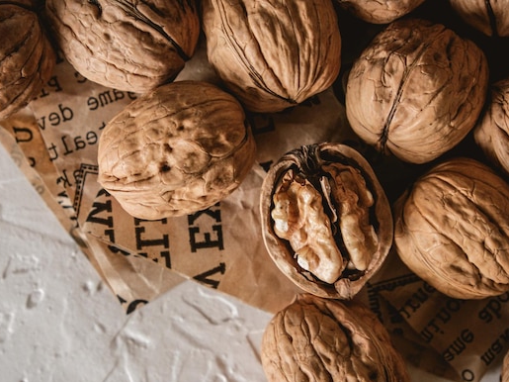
What distance separates the dark brown walnut at (175, 149) from the camera? Use a full sentence.
The dark brown walnut at (175, 149) has a depth from the camera of 21.3 centimeters.
distance from camera to the spot at (70, 275)? Use a full sentence.
Along the camera's viewing axis, the spot at (70, 275) is 24.5 centimeters out.
Please tell me the depth of the spot at (291, 234) as seen from the camera. Use a full sentence.
In camera coordinates, the spot at (291, 234) has a depth of 21.5 centimeters.
At what distance from the camera does the spot at (39, 271) appear? Use a full sentence.
In camera coordinates, the spot at (39, 271) has a depth of 24.5 centimeters.
Depth estimate for the spot at (231, 308), please. Use a full sentence.
As far as I can tell, the spot at (231, 308) is 24.3 centimeters from the camera.
dist the spot at (39, 271) to the dark brown walnut at (175, 149)? Use a full sentence.
The estimated distance from the dark brown walnut at (175, 149) to the spot at (39, 271) is 6.0 centimeters.
